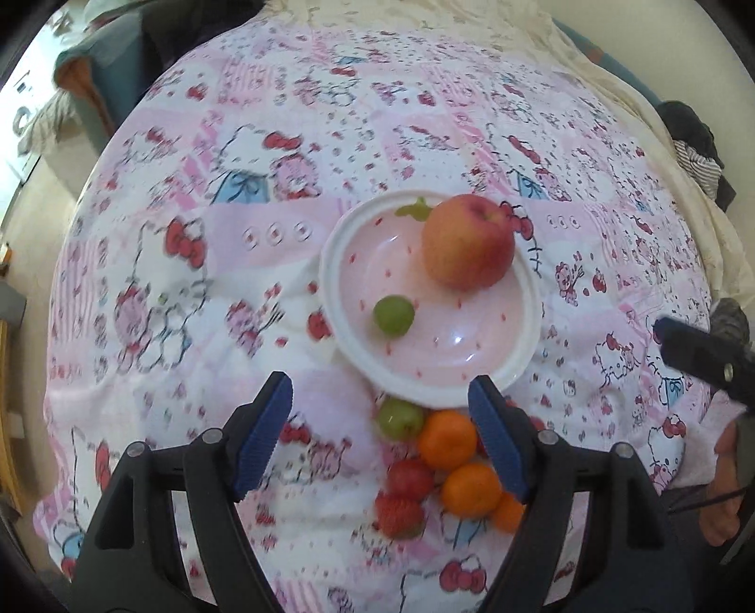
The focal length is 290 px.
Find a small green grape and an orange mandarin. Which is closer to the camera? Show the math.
Small green grape: at (394, 315), depth ~ 21.2 cm
Orange mandarin: at (447, 439), depth ~ 17.5 cm
Depths: 17.5 < 21.2
Closer to the camera: orange mandarin
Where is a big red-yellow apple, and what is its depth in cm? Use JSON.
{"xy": [467, 248], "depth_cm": 20.6}
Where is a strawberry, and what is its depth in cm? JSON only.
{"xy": [399, 517], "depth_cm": 14.6}
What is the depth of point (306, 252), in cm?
23.0
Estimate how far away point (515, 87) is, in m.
0.422
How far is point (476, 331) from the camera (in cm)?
24.7
